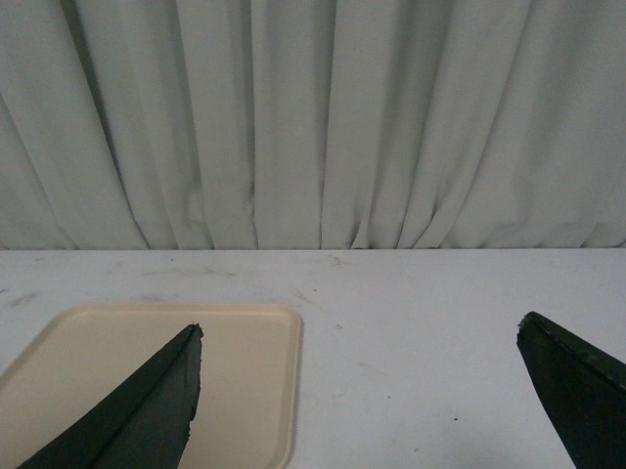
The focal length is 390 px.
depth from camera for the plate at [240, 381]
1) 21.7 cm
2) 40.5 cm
2
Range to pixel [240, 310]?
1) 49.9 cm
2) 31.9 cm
1
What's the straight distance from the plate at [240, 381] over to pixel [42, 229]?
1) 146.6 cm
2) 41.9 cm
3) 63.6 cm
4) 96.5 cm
2
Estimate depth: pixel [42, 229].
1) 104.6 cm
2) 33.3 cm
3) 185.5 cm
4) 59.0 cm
4
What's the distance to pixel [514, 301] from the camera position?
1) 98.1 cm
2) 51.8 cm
2
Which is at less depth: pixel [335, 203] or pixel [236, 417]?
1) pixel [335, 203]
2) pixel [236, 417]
2
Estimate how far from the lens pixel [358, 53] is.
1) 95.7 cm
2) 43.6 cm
2
